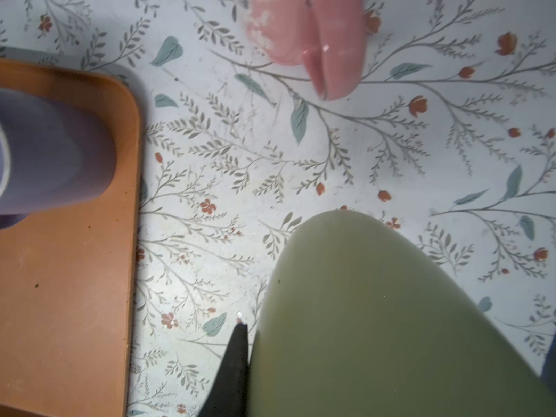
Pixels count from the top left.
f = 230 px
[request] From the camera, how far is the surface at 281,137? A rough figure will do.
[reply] Roughly 21 cm
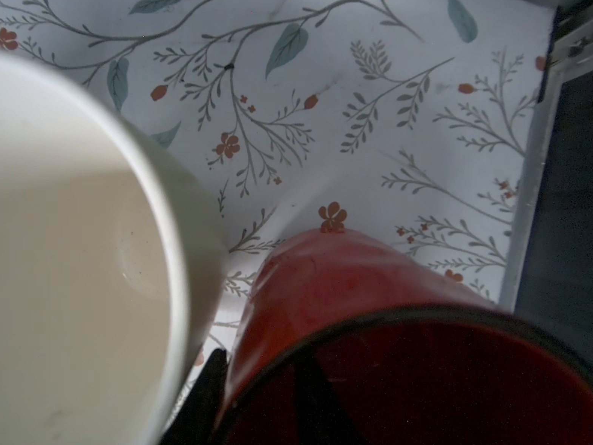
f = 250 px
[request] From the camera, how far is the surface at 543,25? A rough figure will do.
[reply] Roughly 16 cm
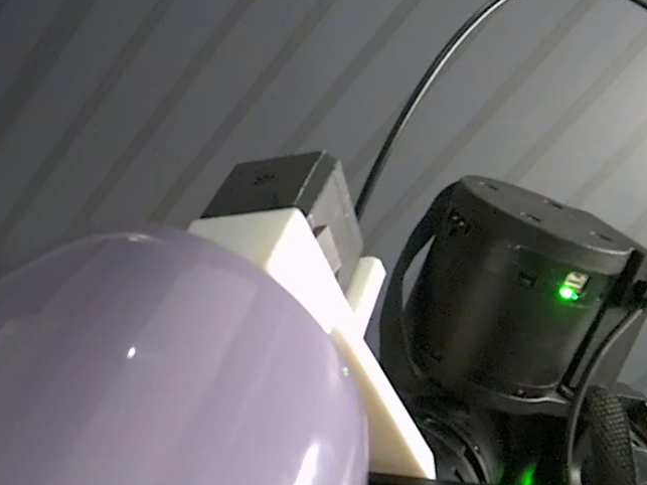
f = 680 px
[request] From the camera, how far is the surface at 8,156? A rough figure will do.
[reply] Roughly 64 cm
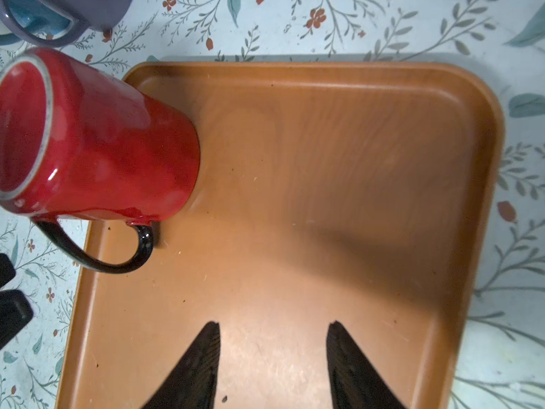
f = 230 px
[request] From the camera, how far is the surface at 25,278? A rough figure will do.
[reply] Roughly 27 cm
